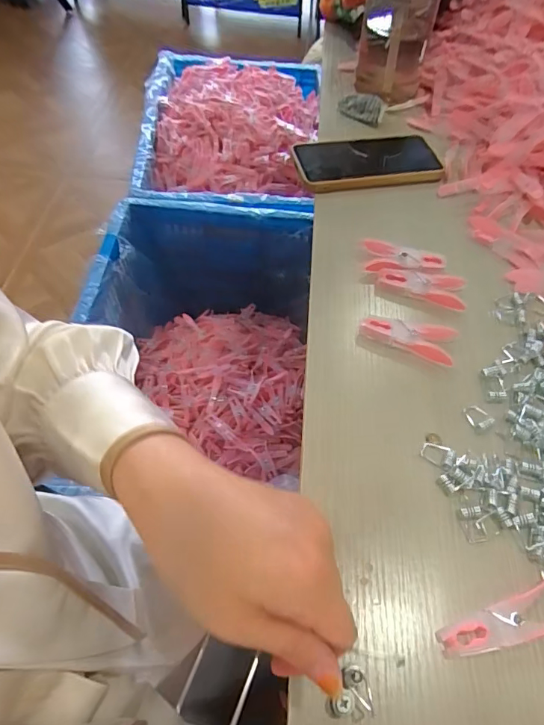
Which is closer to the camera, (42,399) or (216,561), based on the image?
(216,561)

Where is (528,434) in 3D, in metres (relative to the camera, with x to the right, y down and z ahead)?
(0.190, 0.056, 0.309)

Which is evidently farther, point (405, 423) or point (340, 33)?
point (340, 33)

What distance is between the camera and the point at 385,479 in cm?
29.6

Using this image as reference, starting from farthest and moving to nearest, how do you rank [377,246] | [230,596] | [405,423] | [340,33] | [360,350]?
[340,33] > [377,246] > [360,350] > [405,423] > [230,596]

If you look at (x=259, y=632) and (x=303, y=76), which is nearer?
(x=259, y=632)

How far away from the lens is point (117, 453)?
232 millimetres

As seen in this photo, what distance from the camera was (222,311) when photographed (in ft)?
3.839

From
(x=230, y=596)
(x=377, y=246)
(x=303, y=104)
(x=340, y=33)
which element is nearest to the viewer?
(x=230, y=596)

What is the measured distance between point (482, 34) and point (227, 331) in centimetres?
64.2

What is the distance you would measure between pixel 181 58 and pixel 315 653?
1499 millimetres

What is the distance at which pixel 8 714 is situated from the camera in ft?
0.681

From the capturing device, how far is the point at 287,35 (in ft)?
7.772

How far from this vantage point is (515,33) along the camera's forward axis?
1.956ft

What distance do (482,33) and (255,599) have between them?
73.0 centimetres

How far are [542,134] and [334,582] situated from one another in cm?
50.2

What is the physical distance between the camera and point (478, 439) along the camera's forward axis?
312mm

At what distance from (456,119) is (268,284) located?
0.585 m

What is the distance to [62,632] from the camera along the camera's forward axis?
0.234m

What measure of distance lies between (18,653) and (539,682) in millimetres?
272

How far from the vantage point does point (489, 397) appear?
332mm

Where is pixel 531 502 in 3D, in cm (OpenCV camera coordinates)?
(17.8, 9.7, 28.0)

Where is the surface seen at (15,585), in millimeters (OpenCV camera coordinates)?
(-119, 108, 213)
